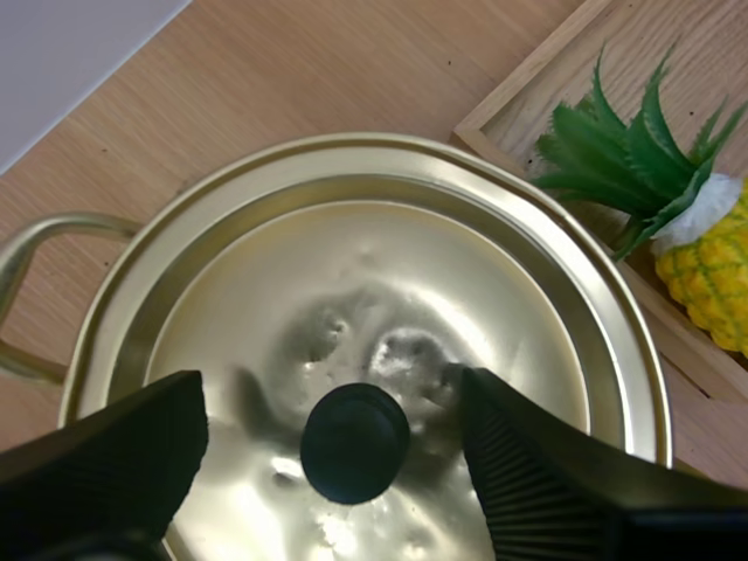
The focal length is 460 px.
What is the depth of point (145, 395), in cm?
9.3
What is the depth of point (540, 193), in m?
0.133
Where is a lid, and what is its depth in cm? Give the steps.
Location: (331, 262)
Endpoints: (76, 349), (651, 345)
Size in the image = √((651 - 76)² + (349 - 345)²) = 575 px
True size ≈ 16.4 cm
Distance = focal length × true size / size in the image = 460 × 16.4 / 575 = 13.1 cm
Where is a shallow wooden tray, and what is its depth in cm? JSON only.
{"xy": [637, 29], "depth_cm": 21.0}
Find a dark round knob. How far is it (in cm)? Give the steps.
Location: (357, 431)
Endpoints: (307, 420), (400, 466)
Size in the image = √((400 - 307)² + (466 - 420)²) = 104 px
True size ≈ 2.4 cm
Distance = focal length × true size / size in the image = 460 × 2.4 / 104 = 10.6 cm
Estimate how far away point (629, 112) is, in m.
0.206
